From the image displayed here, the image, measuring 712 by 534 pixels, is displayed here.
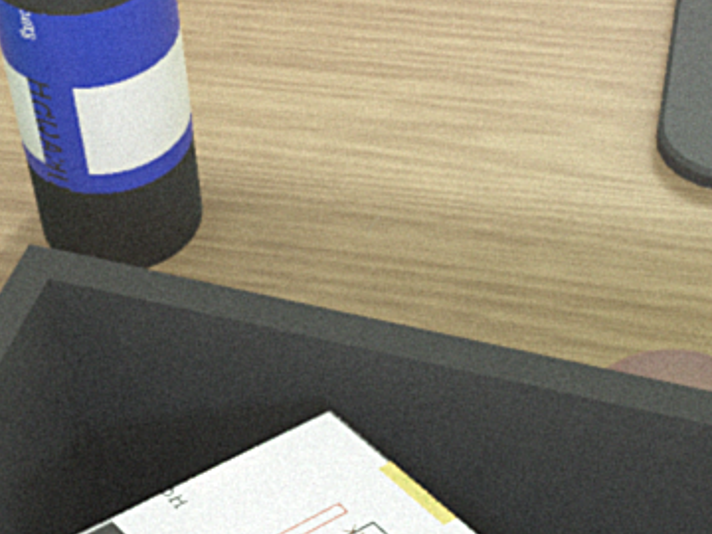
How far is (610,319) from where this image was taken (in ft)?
1.856

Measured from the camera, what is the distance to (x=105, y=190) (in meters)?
0.555

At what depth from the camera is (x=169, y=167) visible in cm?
56.2

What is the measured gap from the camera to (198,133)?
2.087 ft

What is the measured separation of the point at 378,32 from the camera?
676 millimetres

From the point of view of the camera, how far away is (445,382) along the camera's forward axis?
1.315 ft
